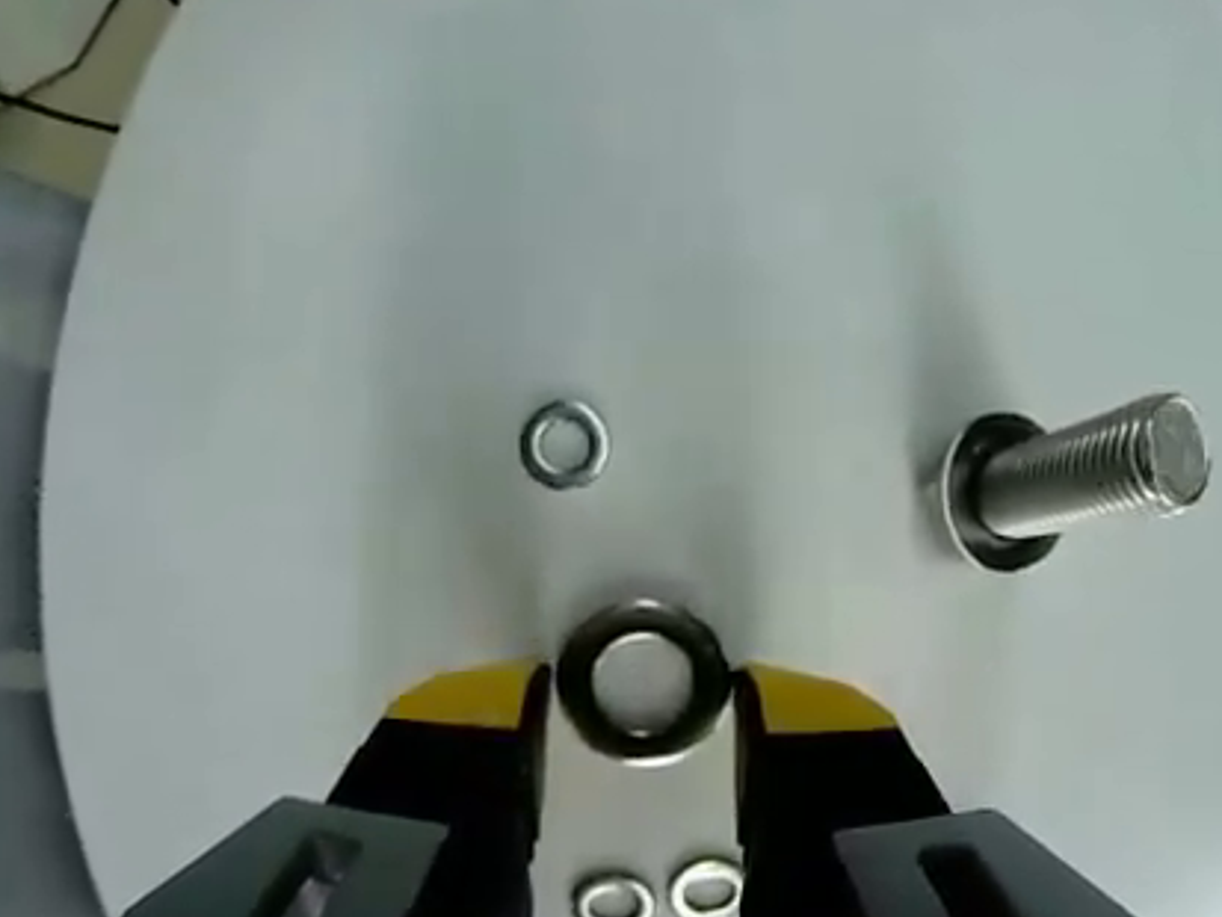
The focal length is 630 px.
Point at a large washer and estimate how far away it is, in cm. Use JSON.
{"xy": [643, 675], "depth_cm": 12.1}
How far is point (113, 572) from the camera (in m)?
0.128
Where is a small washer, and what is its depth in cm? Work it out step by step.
Location: (563, 439)
Opposite edges: (563, 400), (563, 489)
Size in the image = 489 - 400 = 89 px
Physical size: about 1.9 cm
Distance from the camera = focal length * physical size / size in the image = 630 * 1.9 / 89 = 13.4 cm
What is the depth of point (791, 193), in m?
0.148
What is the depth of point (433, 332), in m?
0.141
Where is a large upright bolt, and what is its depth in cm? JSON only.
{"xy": [1075, 480], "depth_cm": 8.3}
